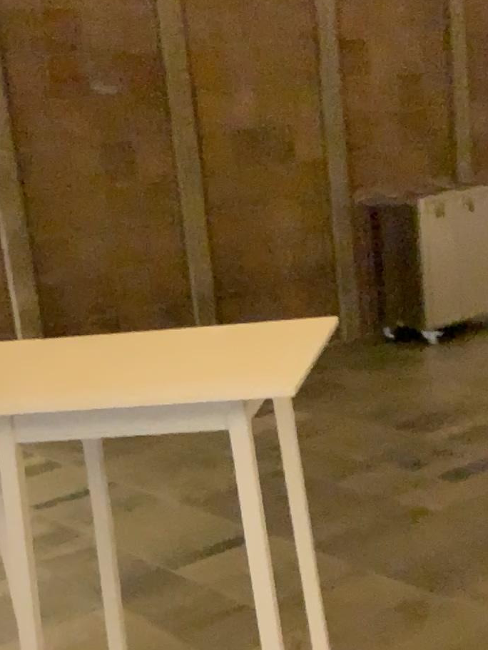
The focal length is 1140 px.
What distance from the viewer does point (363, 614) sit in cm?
361

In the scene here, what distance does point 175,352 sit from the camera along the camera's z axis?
1.96m

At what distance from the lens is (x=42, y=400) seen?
1777 mm

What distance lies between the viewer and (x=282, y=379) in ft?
6.00

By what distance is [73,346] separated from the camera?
6.97ft

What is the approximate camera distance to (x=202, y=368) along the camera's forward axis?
185 cm

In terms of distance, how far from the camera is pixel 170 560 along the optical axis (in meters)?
4.27

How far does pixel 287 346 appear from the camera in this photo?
6.26 feet
